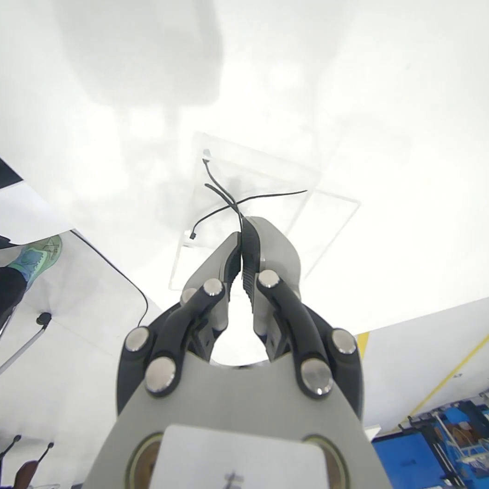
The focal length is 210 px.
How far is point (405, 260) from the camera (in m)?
0.22
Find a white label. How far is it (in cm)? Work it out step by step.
Position in the image: (193, 457)
Edge pixels: (158, 456), (324, 456)
Size in the image = 324 - 158 = 166 px
Real size ≈ 3.4 cm
Distance from the camera = focal length × real size / size in the image = 210 × 3.4 / 166 = 4.3 cm
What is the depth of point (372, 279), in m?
0.23
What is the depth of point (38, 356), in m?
1.39
